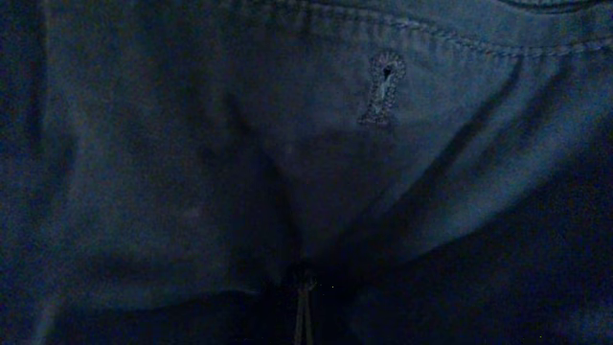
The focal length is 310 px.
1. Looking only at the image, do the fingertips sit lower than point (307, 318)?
no
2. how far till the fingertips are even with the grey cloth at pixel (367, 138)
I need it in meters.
around 0.049 m
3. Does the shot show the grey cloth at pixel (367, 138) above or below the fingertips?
above
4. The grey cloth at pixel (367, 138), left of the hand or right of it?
right
